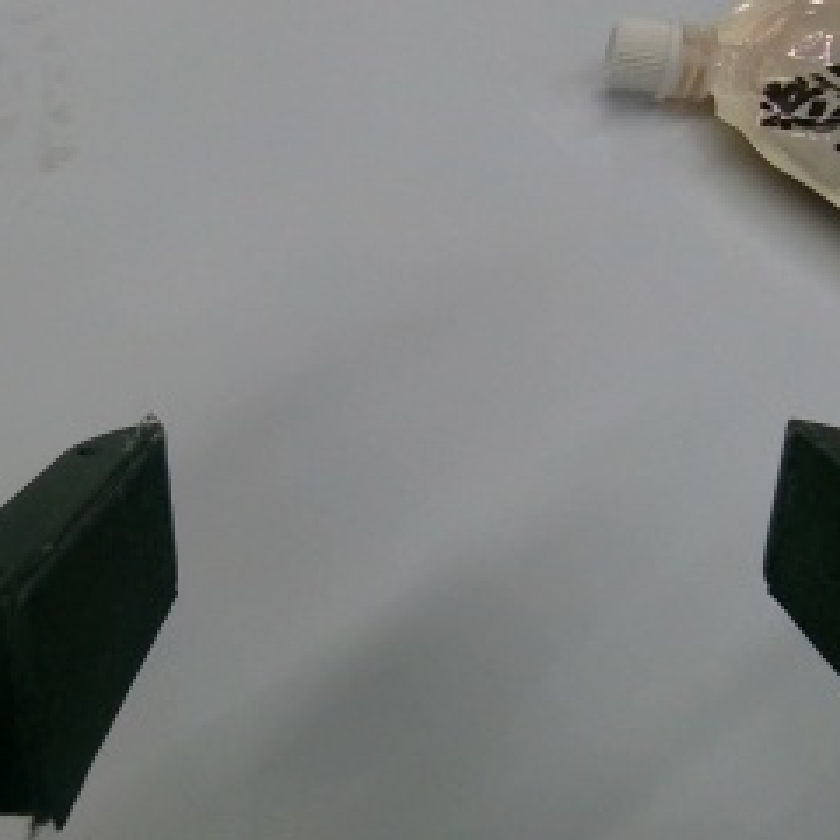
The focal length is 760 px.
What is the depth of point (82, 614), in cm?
7.4
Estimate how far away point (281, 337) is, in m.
0.185
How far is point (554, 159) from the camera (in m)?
0.206
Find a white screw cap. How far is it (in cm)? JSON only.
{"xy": [642, 54], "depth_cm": 20.4}
